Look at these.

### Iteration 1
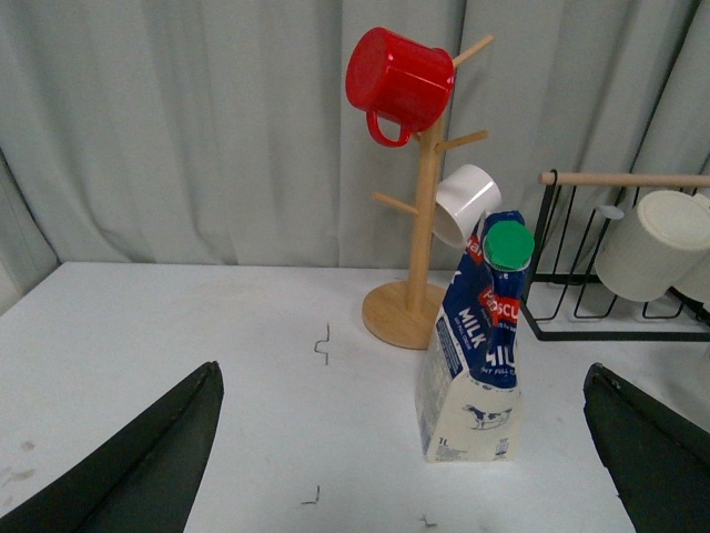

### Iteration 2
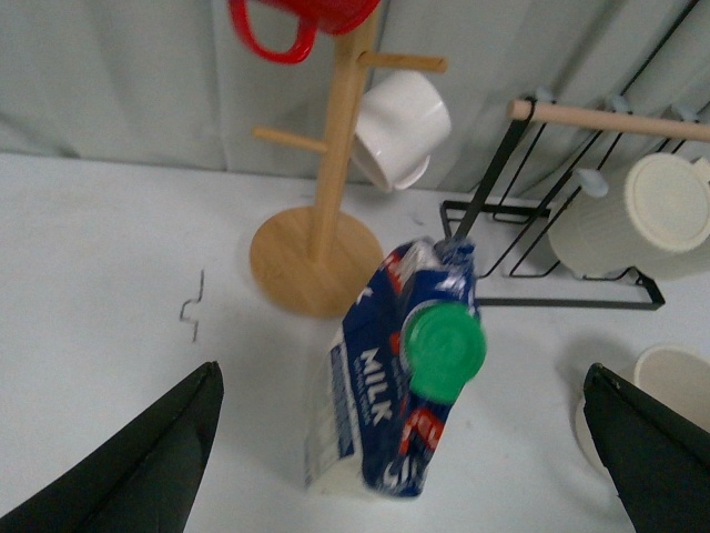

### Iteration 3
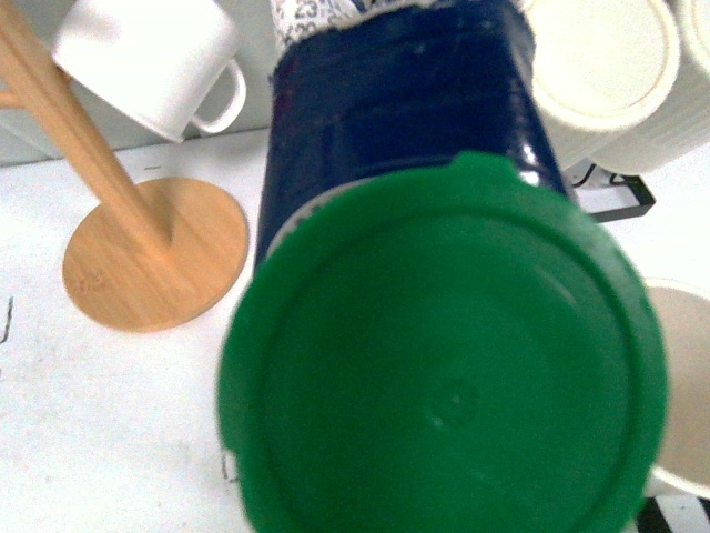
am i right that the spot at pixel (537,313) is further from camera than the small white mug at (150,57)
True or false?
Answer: false
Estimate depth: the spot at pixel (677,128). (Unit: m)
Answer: around 0.227 metres
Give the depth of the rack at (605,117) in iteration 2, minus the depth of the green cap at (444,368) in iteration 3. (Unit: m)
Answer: 0.271 metres
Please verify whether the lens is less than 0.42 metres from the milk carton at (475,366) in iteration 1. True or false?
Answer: true
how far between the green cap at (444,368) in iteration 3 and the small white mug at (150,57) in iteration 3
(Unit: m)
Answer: around 0.204 metres
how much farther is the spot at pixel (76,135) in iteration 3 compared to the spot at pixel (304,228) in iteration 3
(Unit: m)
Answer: around 0.153 metres
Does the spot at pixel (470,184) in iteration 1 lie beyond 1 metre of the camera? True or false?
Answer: false
